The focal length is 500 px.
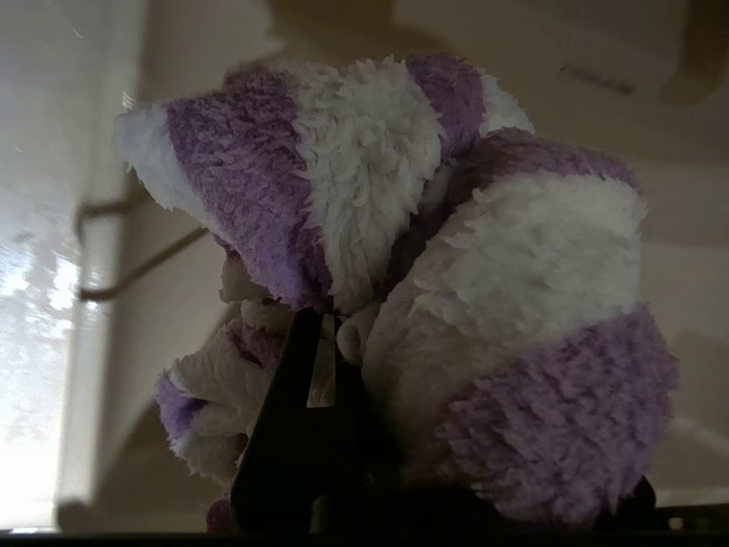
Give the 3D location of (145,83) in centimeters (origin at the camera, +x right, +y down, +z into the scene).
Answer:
(-10.7, -9.3, 24.0)

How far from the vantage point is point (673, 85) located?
35.7 cm

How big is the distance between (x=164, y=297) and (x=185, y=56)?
124 millimetres

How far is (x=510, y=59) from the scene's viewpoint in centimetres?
31.8

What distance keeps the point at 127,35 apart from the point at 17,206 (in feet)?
0.312

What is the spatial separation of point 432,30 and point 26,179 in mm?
236

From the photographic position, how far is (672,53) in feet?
1.169

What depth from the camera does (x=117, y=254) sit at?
244mm

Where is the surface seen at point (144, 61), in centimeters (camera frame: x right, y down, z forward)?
(-10.7, -10.3, 23.9)

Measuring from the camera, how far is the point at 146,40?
23.9 cm

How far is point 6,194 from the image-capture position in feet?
0.723

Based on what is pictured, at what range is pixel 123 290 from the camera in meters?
0.246

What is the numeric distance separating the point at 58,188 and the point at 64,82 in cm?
4.9

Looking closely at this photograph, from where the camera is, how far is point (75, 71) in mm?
227

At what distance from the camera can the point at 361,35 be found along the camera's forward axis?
290mm

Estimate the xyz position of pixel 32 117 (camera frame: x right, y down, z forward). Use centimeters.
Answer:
(-15.2, -7.1, 22.3)

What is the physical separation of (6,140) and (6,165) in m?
0.011
